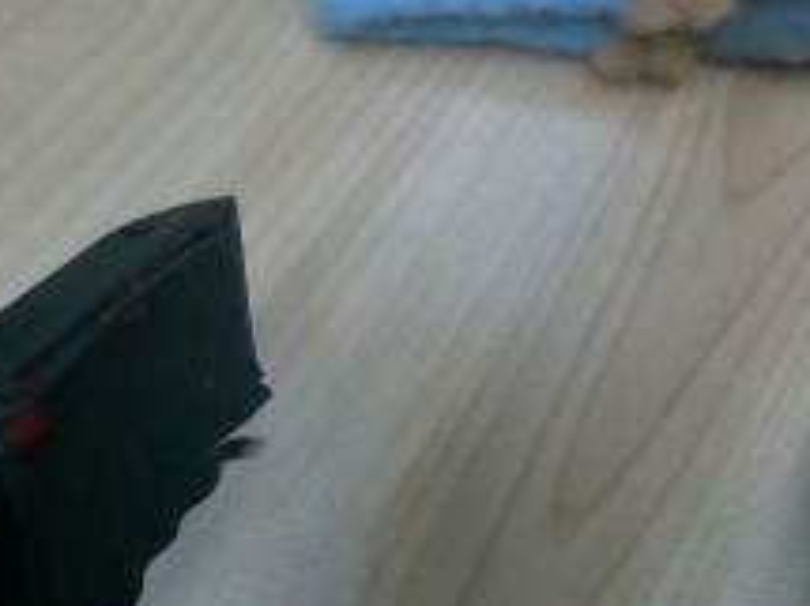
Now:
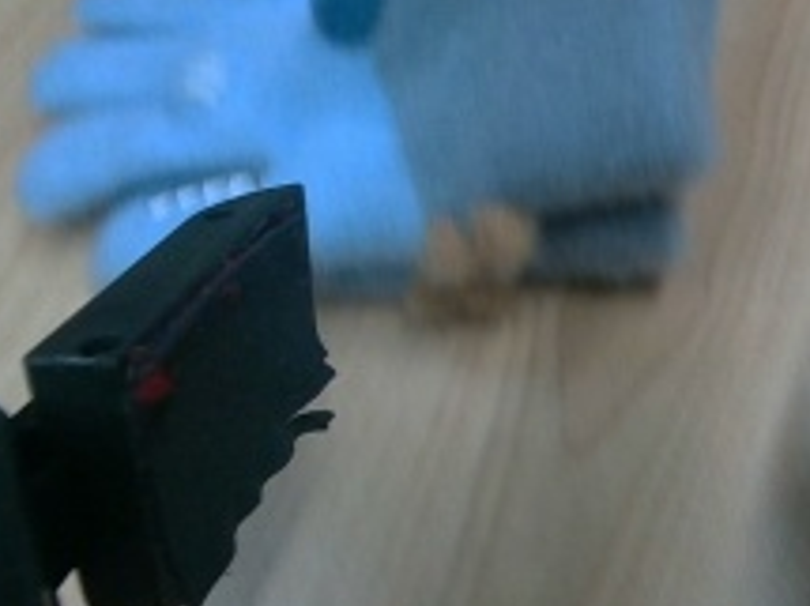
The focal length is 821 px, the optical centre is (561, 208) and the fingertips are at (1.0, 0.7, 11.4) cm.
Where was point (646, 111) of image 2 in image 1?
out of view
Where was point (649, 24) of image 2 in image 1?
out of view
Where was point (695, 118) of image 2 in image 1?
out of view
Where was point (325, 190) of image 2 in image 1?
out of view
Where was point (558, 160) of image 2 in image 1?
out of view
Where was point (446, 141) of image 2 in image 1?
out of view
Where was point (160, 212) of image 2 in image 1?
out of view
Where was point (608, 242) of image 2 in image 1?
[795, 15]
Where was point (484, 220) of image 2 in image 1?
out of view
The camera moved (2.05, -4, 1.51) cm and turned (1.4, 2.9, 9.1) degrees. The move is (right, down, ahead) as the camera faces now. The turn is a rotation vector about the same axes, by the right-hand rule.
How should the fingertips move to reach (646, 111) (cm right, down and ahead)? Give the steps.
Same point in image 1: out of view, so can't triangulate
Estimated depth ~ 12.1 cm
Right of the camera = (x - centre x) * depth / focal length = (646 - 561) * 12.1 / 821 = 1.3 cm
Down from the camera = (y - centre y) * depth / focal length = (111 - 208) * 12.1 / 821 = -1.4 cm
Offset = (right, down, depth) - fingertips = (1.3, -1.4, 12.1) - (1.0, 0.7, 11.4) = (0.3, -2.1, 0.7) cm
Would the fingertips close on that exact spot? no
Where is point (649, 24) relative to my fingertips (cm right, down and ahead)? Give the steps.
Same point in image 1: out of view, so can't triangulate
Estimated depth ~ 12.5 cm
Right of the camera = (x - centre x) * depth / focal length = (649 - 561) * 12.5 / 821 = 1.3 cm
Down from the camera = (y - centre y) * depth / focal length = (24 - 208) * 12.5 / 821 = -2.8 cm
Offset = (right, down, depth) - fingertips = (1.3, -2.8, 12.5) - (1.0, 0.7, 11.4) = (0.3, -3.5, 1.1) cm
Would the fingertips close on that exact spot? no
